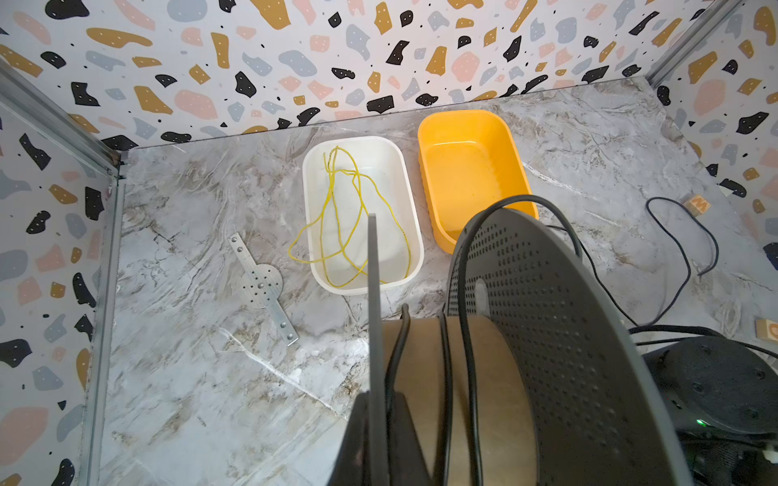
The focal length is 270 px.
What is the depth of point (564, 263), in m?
0.09
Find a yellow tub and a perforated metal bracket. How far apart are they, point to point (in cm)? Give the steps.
Yellow tub: at (468, 156), depth ≈ 53.0 cm
Perforated metal bracket: at (260, 280), depth ≈ 42.9 cm
Offset across the image ≈ 41.9 cm
Depth offset = 53.0 − 42.9 = 10.1 cm
Total distance = √(offset across the image² + depth offset²) = √(41.9² + 10.1²) = 43.1 cm
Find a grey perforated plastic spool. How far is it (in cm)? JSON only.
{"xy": [606, 439], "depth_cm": 7.3}
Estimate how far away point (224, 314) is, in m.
0.42
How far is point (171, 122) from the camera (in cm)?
48.8
